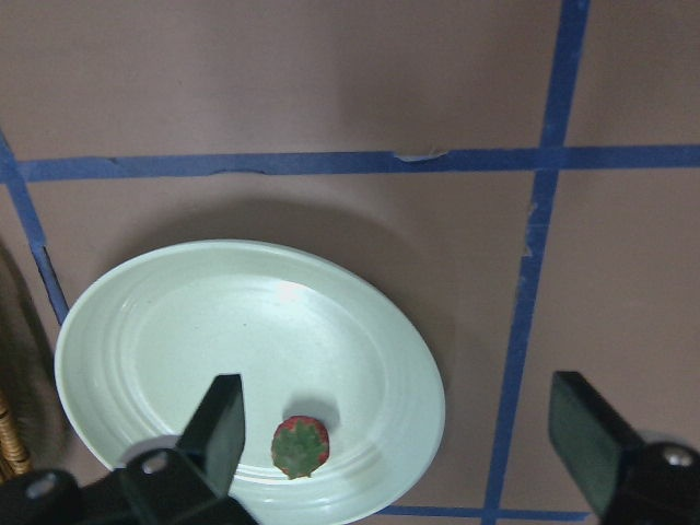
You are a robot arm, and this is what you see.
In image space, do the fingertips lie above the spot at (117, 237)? No
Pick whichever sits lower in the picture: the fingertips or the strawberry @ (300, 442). The strawberry @ (300, 442)
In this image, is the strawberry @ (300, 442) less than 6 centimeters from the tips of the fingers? No
